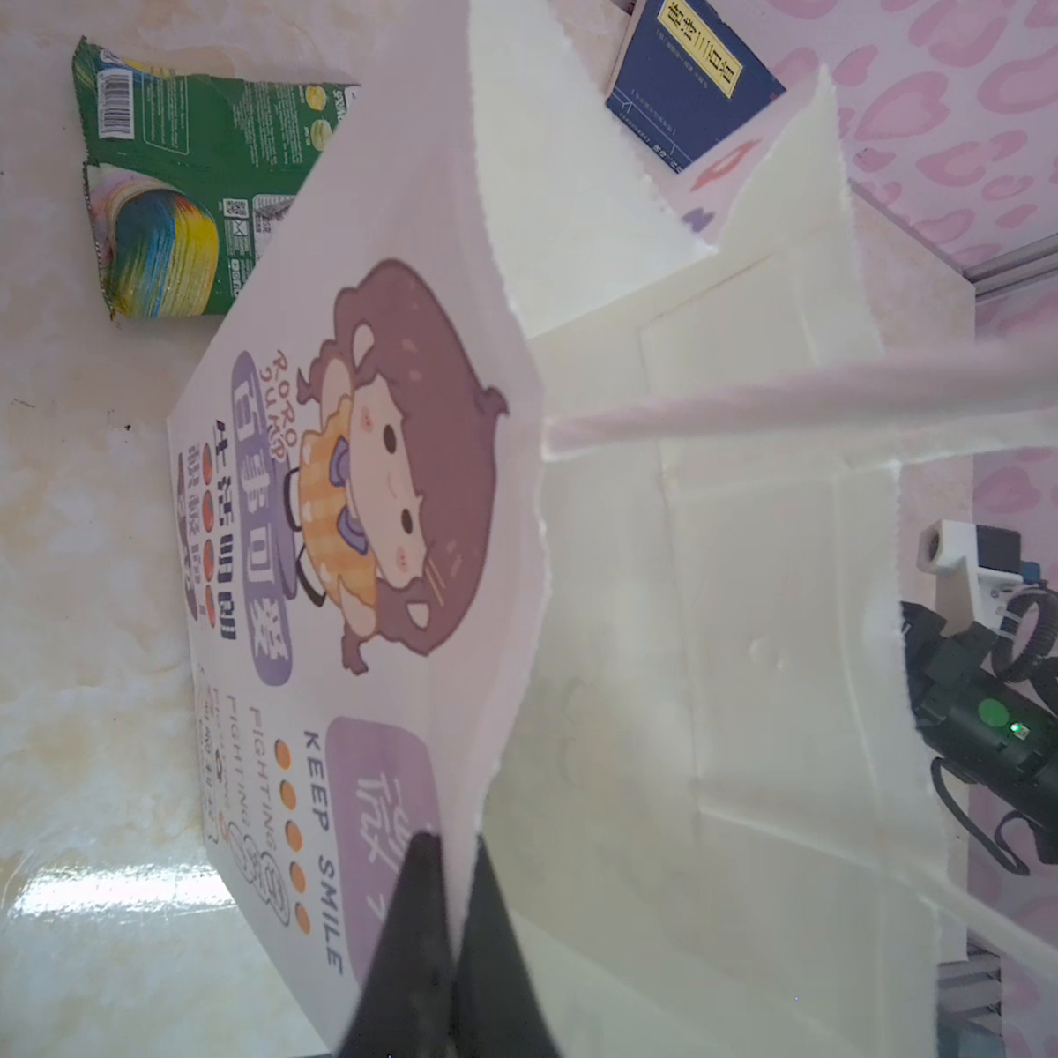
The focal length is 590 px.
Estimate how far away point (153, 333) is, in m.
0.309
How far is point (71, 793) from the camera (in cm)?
27.8
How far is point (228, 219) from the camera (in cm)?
29.6
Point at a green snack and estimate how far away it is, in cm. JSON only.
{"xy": [202, 148], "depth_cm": 30.3}
